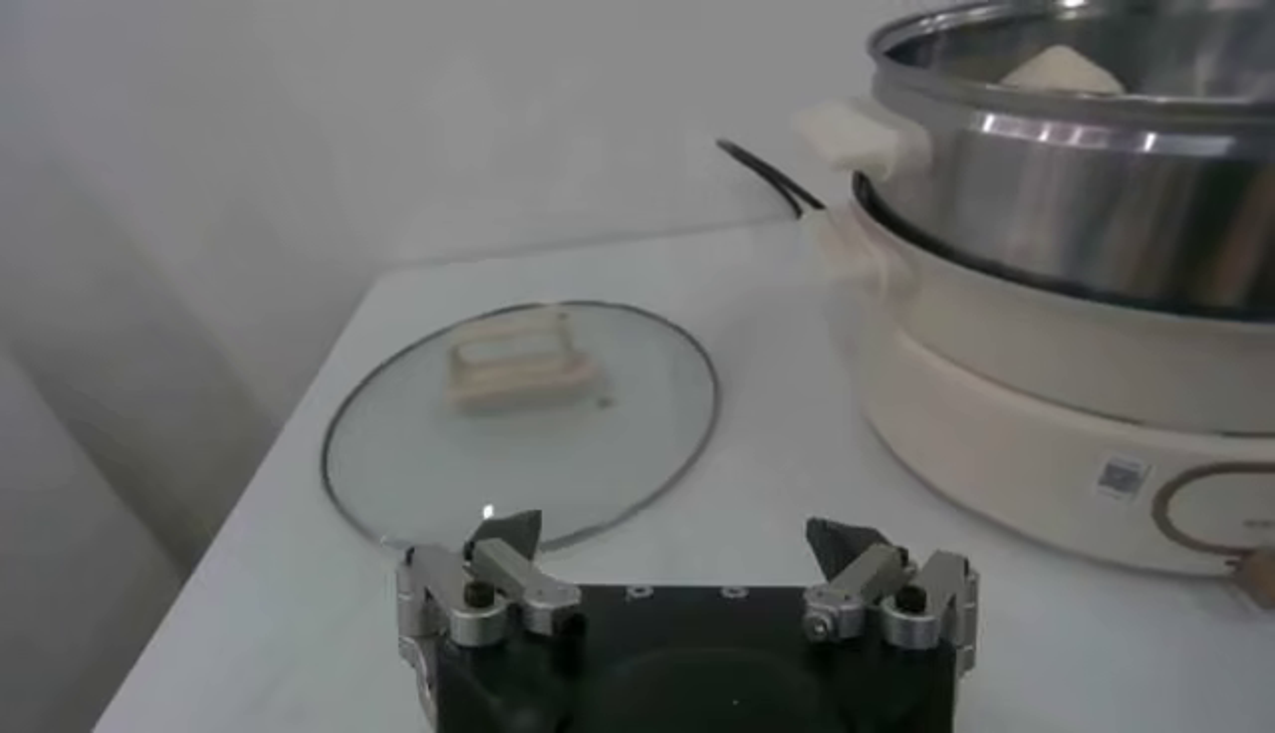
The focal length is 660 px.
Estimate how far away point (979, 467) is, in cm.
31.8
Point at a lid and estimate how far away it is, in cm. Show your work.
Location: (542, 409)
Endpoints: (331, 425), (714, 425)
Size in pixels = 714 - 331 = 383 px
Actual size ~ 27.1 cm
Distance from the camera = focal length * actual size / size in pixels = 660 * 27.1 / 383 = 46.7 cm
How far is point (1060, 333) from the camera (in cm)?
26.2
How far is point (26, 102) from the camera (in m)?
0.567
